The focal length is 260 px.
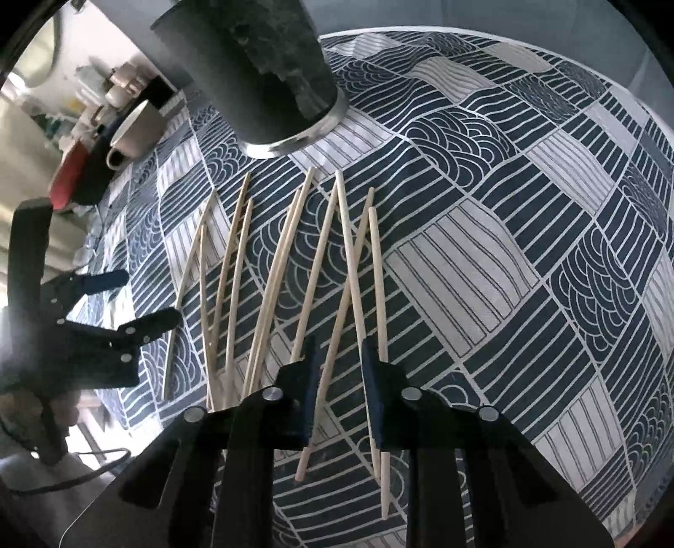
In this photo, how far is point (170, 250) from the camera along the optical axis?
21.3 centimetres

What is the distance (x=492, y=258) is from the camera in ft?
0.434

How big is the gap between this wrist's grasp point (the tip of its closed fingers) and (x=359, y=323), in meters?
0.022

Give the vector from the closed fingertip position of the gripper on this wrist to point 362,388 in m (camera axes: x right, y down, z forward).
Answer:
(0.013, 0.023, 0.004)

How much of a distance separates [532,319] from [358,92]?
0.243m

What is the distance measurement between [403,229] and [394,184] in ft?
0.115

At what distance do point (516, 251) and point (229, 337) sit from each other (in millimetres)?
193

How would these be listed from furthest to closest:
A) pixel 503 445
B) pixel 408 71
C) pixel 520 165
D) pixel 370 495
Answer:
pixel 408 71
pixel 520 165
pixel 370 495
pixel 503 445

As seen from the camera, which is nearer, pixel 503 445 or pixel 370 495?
pixel 503 445

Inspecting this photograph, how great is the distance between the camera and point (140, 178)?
0.290 metres

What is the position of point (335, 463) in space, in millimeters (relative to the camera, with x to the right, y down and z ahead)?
(0, 107, 124)

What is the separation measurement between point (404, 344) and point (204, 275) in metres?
0.154

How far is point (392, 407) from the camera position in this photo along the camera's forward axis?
2.90 inches

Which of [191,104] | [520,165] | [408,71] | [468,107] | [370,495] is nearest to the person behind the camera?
[370,495]

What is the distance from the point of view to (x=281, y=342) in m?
0.155

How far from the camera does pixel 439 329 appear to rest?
13.1cm

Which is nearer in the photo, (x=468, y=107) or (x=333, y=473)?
(x=333, y=473)

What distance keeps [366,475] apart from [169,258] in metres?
0.241

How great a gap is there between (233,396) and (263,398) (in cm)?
10.4

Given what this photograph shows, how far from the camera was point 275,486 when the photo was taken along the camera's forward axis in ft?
0.415

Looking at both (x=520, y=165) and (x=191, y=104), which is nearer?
(x=520, y=165)

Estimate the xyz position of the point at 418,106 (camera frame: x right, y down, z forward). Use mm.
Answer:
(71, -150, 178)

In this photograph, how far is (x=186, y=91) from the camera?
369 mm

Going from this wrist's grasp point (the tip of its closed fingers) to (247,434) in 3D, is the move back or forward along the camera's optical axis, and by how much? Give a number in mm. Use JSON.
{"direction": "back", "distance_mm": 74}

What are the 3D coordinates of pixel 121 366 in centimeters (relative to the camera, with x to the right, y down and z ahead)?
(-12.2, 4.9, 10.3)

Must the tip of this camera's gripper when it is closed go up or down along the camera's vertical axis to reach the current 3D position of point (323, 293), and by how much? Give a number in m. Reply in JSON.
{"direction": "up", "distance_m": 0.029}

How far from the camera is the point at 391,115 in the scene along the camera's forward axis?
0.606ft
